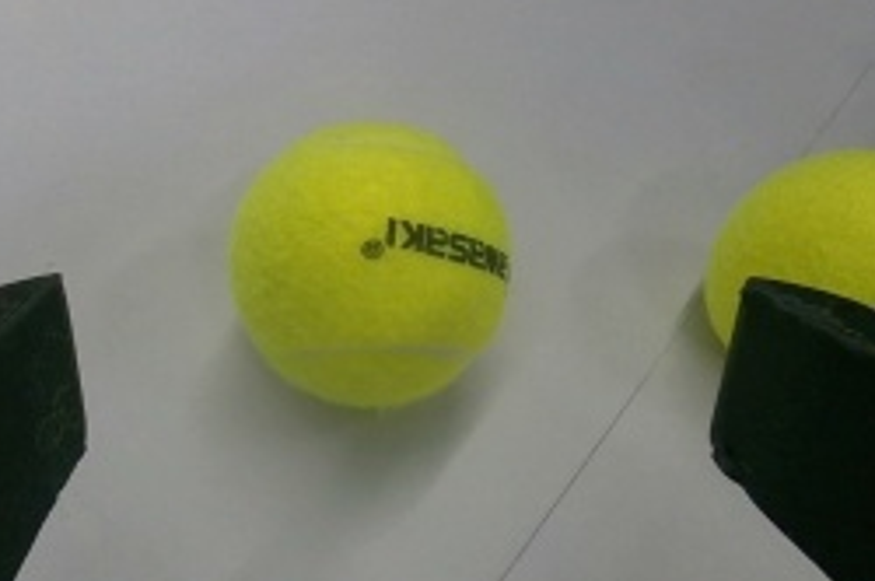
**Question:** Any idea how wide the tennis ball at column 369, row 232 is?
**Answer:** A grasp on the tennis ball at column 369, row 232 requires a jaw opening of about 6.1 centimetres.

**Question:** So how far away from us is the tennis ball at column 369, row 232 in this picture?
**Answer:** Looking through the camera, the tennis ball at column 369, row 232 is about 15.1 centimetres away.

